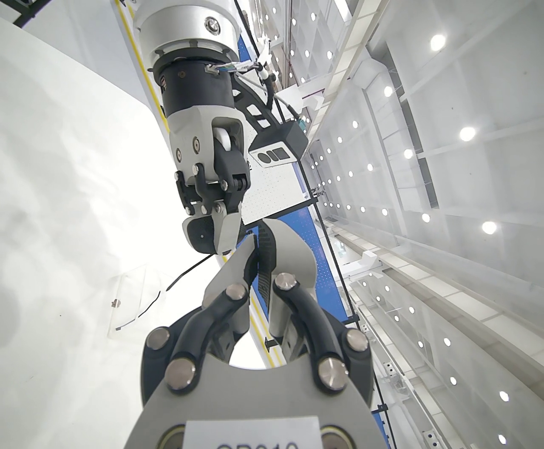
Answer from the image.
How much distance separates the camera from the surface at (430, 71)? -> 294 cm.
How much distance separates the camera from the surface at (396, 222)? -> 521 cm.
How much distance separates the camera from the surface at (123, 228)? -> 32 cm.
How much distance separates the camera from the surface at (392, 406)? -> 404 cm.
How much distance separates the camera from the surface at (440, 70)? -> 280 cm.
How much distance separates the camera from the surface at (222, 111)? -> 15 cm.
